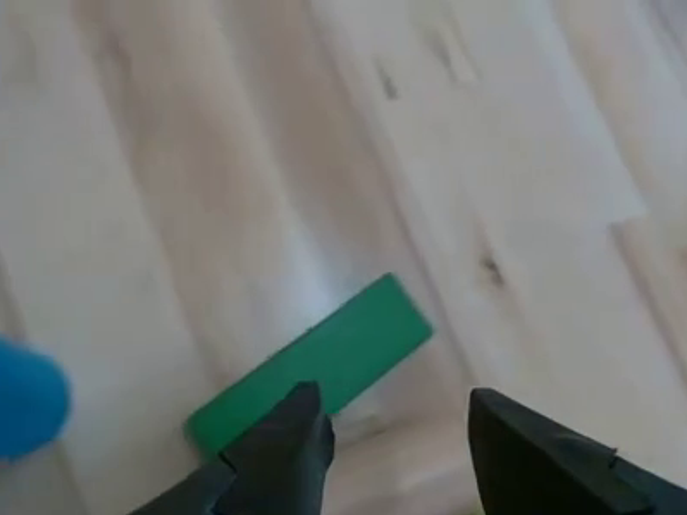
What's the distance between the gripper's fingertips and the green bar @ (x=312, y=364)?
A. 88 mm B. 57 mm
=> B
